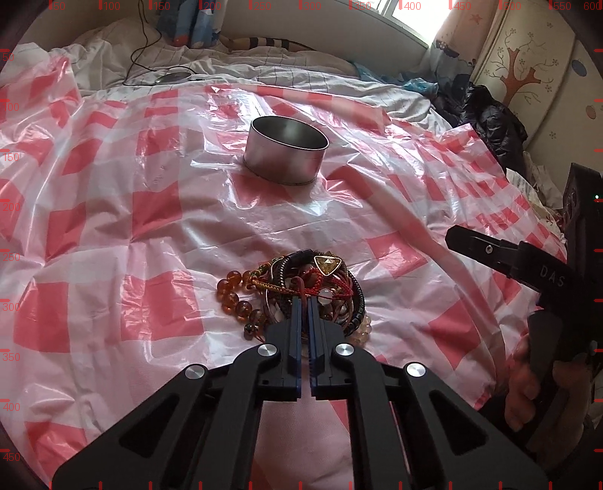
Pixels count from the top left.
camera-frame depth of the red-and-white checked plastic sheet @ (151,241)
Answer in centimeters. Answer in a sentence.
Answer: The red-and-white checked plastic sheet @ (151,241) has a depth from the camera of 17.3cm.
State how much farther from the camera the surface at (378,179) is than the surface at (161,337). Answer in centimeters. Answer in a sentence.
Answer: The distance from the camera to the surface at (378,179) exceeds that to the surface at (161,337) by 16.0cm.
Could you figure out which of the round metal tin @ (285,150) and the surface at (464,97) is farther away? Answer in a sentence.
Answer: Between the surface at (464,97) and the round metal tin @ (285,150), the one that lies farther from the camera is the surface at (464,97).
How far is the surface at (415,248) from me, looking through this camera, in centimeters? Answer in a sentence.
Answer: The estimated depth of the surface at (415,248) from the camera is 24.5cm.
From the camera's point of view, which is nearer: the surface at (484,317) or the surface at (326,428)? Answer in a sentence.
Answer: Between the surface at (484,317) and the surface at (326,428), the one more in the foreground is the surface at (326,428).
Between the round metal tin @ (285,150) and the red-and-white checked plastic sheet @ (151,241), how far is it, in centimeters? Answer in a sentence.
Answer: A straight line from the red-and-white checked plastic sheet @ (151,241) to the round metal tin @ (285,150) would be 16.1cm long.
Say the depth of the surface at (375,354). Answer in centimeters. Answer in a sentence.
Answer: The distance from the camera to the surface at (375,354) comes out to 15.3cm.
